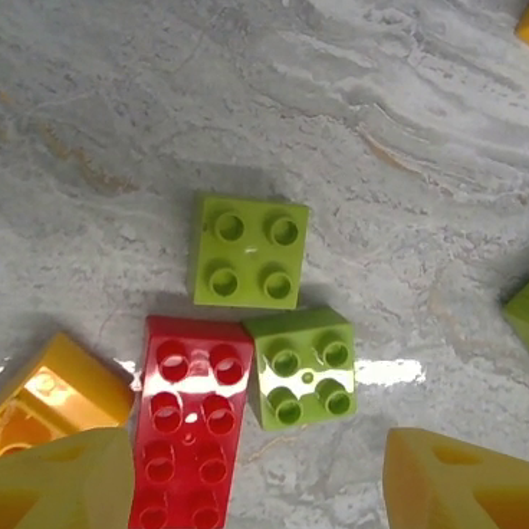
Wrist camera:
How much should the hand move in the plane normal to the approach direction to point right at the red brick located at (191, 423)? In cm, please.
To center the red brick located at (191, 423) on the tool axis, the gripper moves 1.9 cm to the left and 4.9 cm down.
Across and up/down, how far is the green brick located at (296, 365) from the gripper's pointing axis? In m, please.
The in-plane displacement from the gripper axis to the green brick located at (296, 365) amounts to 0.012 m to the right and 0.033 m down.
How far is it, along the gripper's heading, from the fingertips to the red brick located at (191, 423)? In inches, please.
Around 2.4 in to go.
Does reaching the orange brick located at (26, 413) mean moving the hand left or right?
I'm going with left.
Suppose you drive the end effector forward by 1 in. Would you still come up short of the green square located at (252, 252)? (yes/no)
Yes
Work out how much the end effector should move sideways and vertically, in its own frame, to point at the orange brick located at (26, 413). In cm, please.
Move the gripper 6.4 cm to the left and 3.7 cm down.
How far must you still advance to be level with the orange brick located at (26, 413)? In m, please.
0.051 m.
